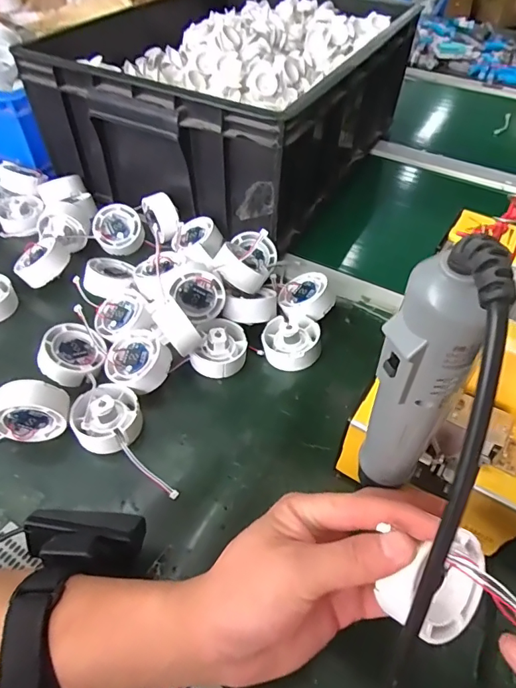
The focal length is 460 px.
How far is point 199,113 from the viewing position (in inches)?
18.13

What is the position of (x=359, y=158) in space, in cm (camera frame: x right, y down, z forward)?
(15.3, -27.9, 69.1)

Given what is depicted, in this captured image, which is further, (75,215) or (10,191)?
(10,191)

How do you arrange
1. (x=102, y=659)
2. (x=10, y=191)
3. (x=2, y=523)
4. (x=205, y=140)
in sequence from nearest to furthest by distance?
(x=102, y=659) < (x=2, y=523) < (x=205, y=140) < (x=10, y=191)

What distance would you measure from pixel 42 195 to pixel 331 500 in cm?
52.4

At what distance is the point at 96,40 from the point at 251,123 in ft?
1.14

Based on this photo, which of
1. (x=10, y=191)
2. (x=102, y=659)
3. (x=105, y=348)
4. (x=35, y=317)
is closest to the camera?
(x=102, y=659)

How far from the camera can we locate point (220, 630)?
8.57 inches

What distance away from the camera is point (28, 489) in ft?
1.16

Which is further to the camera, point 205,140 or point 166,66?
point 166,66

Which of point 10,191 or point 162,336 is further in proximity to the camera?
point 10,191

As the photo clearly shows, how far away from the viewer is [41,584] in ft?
0.82

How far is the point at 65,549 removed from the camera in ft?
0.91

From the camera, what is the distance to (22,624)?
0.767 ft

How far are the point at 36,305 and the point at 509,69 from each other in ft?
3.29

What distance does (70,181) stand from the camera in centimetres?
56.4

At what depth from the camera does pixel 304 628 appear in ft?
0.80

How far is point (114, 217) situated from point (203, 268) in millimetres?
174

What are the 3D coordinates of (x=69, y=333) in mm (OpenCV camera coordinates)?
(-171, -10, 418)

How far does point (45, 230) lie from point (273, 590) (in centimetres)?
46.8

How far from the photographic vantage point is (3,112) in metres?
0.56

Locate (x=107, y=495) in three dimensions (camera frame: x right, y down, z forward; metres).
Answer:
(-0.116, 0.117, 0.356)

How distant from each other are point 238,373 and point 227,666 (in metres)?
0.25
